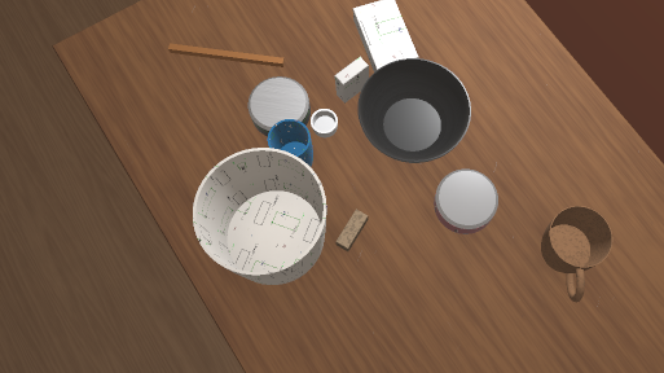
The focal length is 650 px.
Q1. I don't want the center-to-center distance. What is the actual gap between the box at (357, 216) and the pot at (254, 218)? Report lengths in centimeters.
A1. 1.5

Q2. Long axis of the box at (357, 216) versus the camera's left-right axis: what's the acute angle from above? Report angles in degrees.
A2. 58

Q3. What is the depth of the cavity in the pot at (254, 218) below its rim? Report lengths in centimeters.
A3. 12.2

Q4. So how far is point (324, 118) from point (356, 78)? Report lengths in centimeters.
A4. 7.7

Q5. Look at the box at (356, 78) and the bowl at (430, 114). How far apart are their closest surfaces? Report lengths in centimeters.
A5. 1.2

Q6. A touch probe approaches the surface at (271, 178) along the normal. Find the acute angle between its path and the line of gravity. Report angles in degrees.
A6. 85

